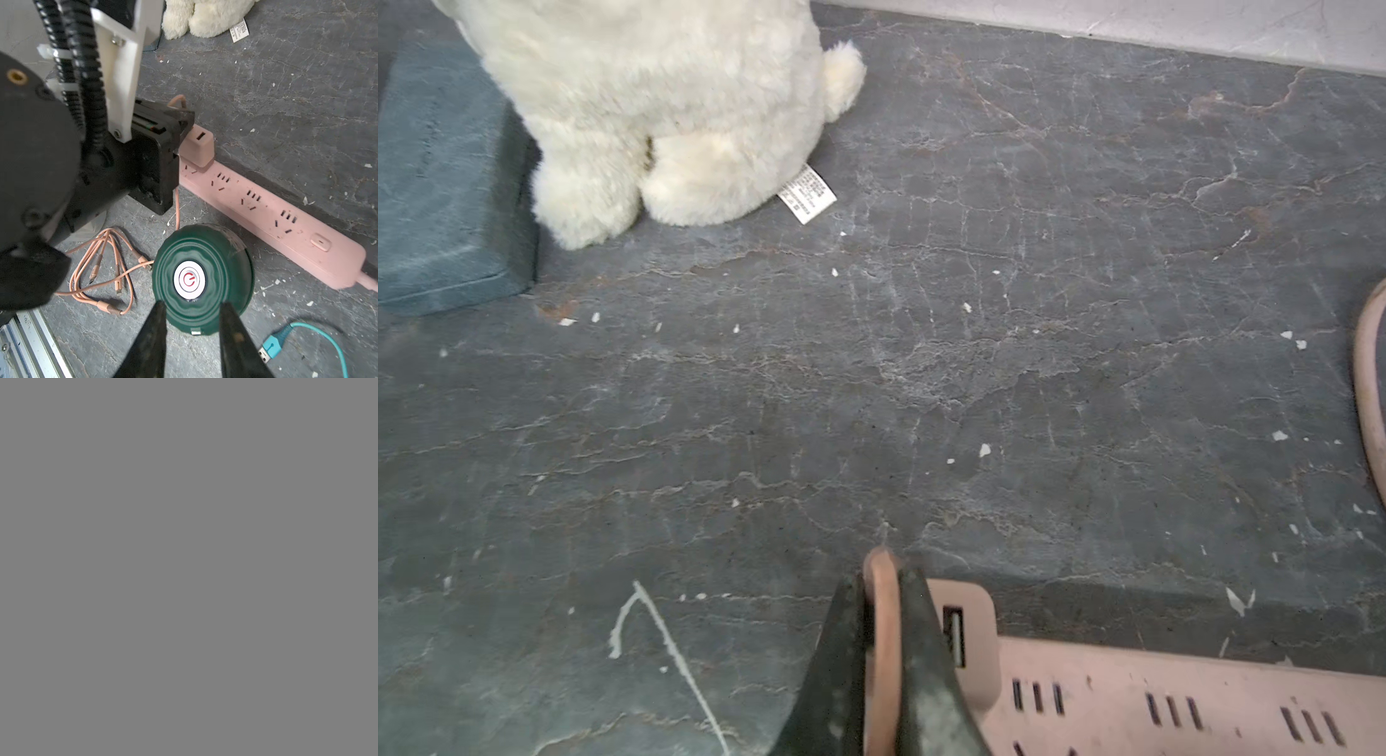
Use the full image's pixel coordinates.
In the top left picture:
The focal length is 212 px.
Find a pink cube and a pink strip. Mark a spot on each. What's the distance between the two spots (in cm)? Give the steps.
Pink cube: at (199, 144), depth ≈ 23.0 cm
Pink strip: at (280, 216), depth ≈ 21.9 cm
Offset in the image plane ≈ 11.0 cm
Depth offset = 23.0 - 21.9 = 1.1 cm
Straight-line distance = √(offset in the image plane² + depth offset²) = √(11.0² + 1.1²) = 11.1 cm
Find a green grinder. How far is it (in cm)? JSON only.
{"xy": [217, 258], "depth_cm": 16.1}
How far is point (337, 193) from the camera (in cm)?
24.3
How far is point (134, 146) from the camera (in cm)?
15.5
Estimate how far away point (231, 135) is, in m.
0.301
